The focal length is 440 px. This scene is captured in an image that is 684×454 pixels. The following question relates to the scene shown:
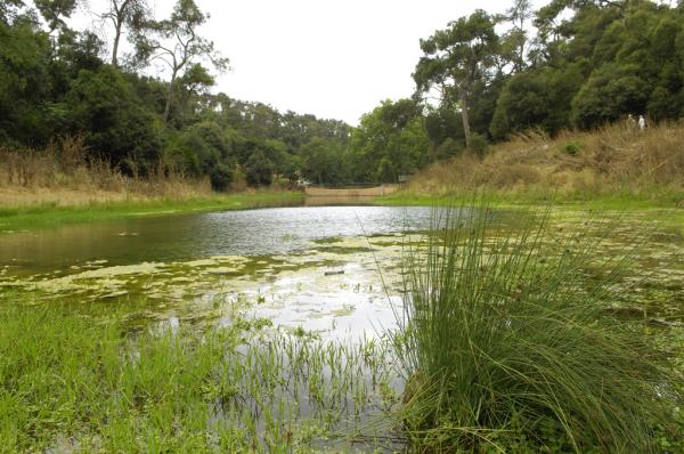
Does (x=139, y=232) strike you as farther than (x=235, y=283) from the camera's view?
Yes

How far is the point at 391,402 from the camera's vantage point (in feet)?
6.93

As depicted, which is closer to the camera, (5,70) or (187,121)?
(5,70)

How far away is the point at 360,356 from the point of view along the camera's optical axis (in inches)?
103

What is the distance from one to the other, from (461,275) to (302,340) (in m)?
1.33

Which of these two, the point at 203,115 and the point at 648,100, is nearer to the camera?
the point at 648,100

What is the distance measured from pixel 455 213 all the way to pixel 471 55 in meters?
31.9

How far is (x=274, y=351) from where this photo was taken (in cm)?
272

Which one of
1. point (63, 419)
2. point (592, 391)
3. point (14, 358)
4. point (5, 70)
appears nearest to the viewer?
point (592, 391)

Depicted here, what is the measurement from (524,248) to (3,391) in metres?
2.67

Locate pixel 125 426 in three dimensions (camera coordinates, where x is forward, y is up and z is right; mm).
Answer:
(1803, -822, -893)

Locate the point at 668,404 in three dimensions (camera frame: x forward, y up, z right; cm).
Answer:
(165, -67, 123)

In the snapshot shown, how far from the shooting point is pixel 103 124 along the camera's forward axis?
1977 cm

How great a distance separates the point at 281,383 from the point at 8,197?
13.9 m

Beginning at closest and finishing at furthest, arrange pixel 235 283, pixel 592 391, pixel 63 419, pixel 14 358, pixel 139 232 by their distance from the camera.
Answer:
pixel 592 391 → pixel 63 419 → pixel 14 358 → pixel 235 283 → pixel 139 232

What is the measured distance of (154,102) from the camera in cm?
3216

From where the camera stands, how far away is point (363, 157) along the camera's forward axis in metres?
54.8

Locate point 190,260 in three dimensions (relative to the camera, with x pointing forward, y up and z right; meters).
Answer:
(6.02, -0.46, -2.08)

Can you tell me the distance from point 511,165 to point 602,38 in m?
15.6

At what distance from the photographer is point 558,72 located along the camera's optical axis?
88.5 feet

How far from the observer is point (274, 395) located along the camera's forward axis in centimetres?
221

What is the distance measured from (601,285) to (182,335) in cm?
253

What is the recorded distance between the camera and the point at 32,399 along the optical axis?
84.3 inches
